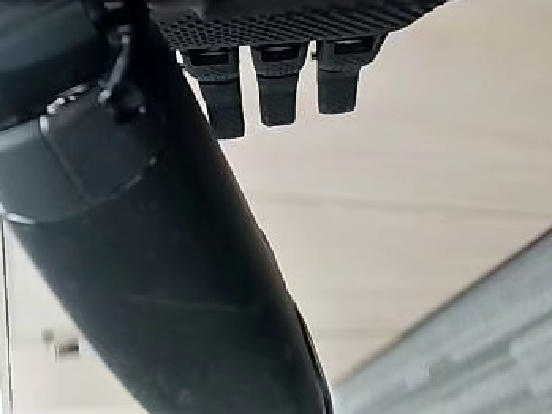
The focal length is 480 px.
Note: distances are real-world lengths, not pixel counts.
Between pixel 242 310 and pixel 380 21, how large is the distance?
0.050m

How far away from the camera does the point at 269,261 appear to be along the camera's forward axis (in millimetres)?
72

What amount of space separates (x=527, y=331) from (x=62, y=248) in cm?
95.7

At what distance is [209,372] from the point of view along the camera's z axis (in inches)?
2.80

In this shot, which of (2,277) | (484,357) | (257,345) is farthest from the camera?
(484,357)

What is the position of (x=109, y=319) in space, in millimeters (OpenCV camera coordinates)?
(-23, 16, 65)

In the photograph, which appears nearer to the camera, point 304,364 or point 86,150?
point 86,150

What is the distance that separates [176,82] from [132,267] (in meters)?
0.025

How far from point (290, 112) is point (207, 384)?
12.5 centimetres

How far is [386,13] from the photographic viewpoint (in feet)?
0.238

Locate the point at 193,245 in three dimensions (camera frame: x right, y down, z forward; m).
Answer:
(-0.011, 0.005, 0.062)

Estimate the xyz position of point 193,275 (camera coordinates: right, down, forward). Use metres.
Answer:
(-0.011, 0.009, 0.063)

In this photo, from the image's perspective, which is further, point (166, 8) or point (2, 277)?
point (2, 277)

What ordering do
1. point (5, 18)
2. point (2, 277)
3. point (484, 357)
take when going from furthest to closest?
point (484, 357)
point (2, 277)
point (5, 18)

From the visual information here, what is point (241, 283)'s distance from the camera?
6.7cm

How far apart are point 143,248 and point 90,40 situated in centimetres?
2.6

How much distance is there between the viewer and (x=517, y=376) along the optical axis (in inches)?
35.18

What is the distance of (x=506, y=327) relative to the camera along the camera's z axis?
915 millimetres

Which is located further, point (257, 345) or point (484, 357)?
point (484, 357)

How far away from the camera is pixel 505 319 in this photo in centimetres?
91.9

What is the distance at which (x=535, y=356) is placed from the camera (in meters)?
0.864

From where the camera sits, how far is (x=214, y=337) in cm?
6.8
